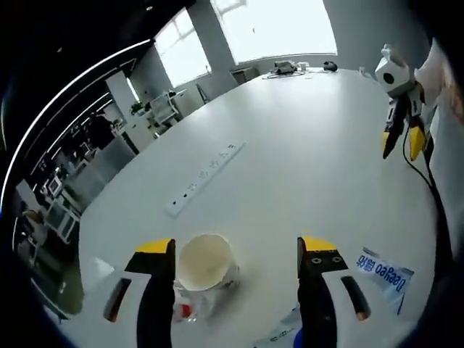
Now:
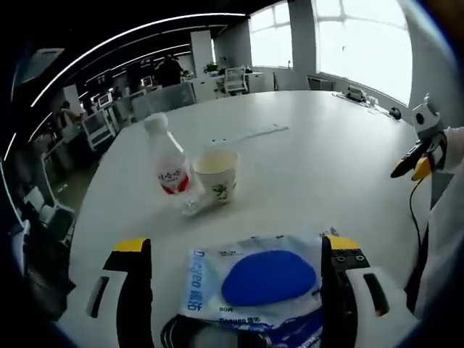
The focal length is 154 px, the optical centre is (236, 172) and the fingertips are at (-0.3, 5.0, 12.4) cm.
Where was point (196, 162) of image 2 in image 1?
[182, 275]
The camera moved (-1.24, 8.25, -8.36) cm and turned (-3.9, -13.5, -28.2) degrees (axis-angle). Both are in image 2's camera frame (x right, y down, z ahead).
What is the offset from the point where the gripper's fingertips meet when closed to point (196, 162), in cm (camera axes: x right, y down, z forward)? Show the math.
Same point in image 1: (182, 275)
Lens distortion: too large to triangulate
Depth by eye ≈ 24.4 cm
Right of the camera ≈ -6.6 cm
Down from the camera ≈ -1.7 cm
From the fingertips = (right, down, depth) - fingertips = (-6.6, -1.7, 24.4) - (-0.3, 5.0, 12.4) = (-6.3, -6.7, 12.0) cm
If I closed now, would that point be between the fingertips? no
